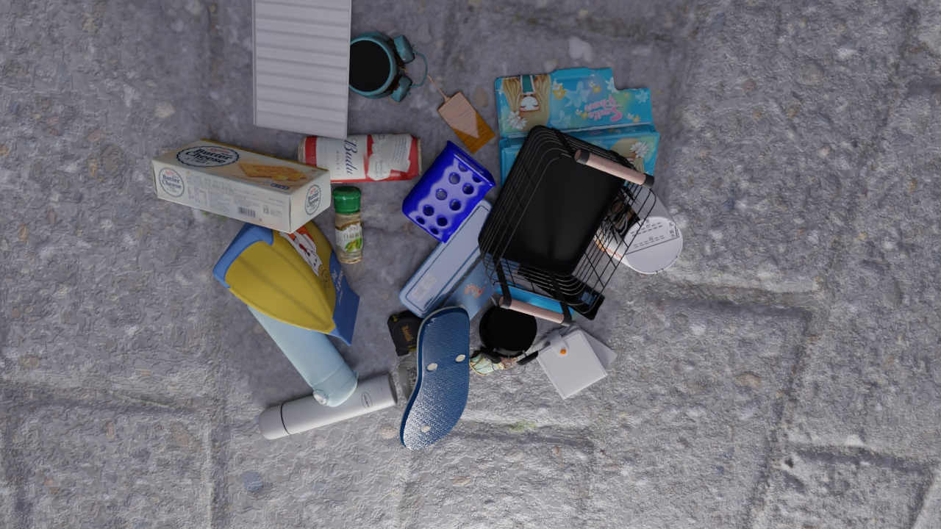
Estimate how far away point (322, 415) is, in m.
1.073
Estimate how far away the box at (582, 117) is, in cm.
97.1
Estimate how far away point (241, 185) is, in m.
0.871
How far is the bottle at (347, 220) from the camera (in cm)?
100.0
